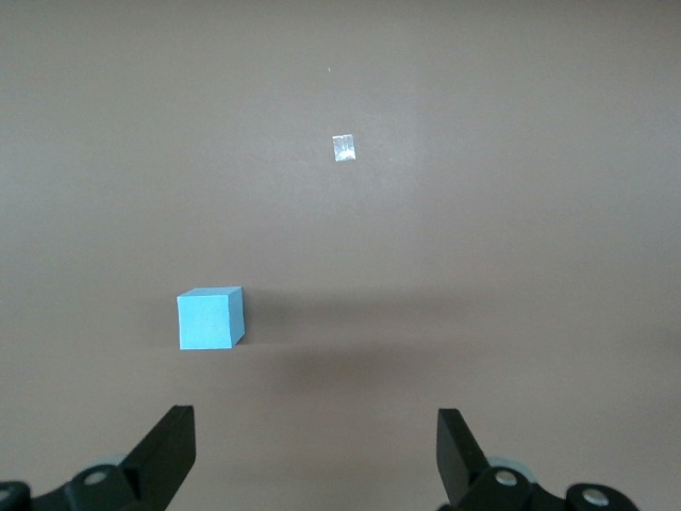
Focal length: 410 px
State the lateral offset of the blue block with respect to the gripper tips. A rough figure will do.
About 14 cm to the left.

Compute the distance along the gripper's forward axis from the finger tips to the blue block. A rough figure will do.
About 28 cm.

